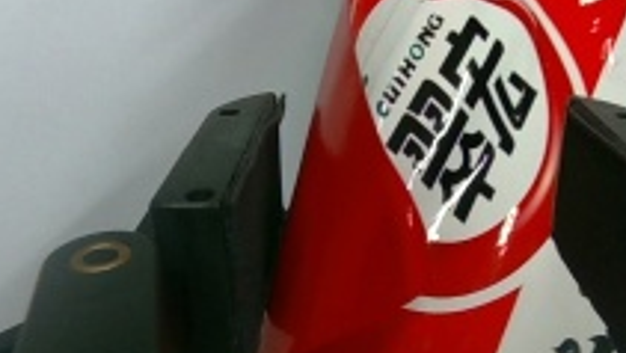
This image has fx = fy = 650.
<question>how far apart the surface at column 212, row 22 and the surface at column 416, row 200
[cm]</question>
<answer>6.2</answer>
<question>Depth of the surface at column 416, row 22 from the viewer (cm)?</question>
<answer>15.0</answer>
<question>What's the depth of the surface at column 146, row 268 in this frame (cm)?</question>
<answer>7.4</answer>
